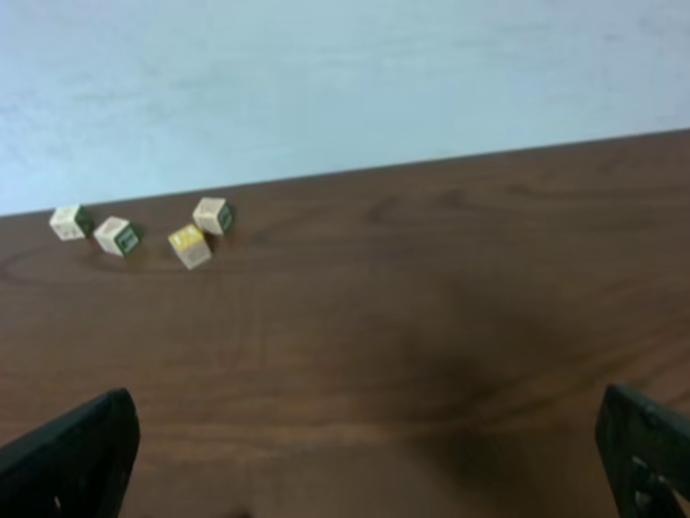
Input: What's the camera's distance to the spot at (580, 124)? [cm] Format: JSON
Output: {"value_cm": 56.2}
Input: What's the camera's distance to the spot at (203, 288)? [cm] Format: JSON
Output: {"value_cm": 49.2}
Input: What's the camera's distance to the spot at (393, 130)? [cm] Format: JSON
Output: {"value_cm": 55.3}
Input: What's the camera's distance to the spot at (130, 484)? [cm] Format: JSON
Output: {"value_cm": 36.2}
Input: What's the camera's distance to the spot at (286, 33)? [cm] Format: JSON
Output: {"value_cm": 46.5}
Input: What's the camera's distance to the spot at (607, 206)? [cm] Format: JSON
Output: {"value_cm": 50.0}
